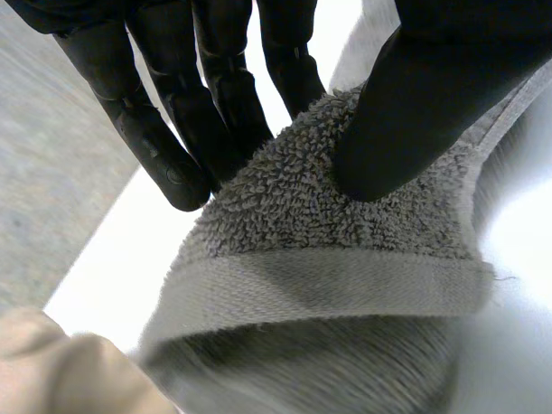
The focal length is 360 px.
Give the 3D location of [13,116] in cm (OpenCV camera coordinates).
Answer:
(-37.1, -12.8, 49.5)

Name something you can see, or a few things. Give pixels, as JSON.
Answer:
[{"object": "towel", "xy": [345, 262]}]

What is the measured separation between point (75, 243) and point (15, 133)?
0.598 ft

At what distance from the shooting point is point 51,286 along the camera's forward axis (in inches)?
21.58

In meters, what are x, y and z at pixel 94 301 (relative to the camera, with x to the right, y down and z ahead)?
(-0.240, 0.125, 0.462)

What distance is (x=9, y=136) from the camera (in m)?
0.495

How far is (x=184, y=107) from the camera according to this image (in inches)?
4.86

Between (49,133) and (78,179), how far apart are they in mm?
78

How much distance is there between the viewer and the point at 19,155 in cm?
50.5

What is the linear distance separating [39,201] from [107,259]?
145mm

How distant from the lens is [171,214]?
1.534 ft

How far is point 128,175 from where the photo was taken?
59.9cm

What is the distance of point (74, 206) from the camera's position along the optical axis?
0.555 metres

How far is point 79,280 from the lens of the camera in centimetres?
52.0

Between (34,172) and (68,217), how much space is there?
3.21 inches
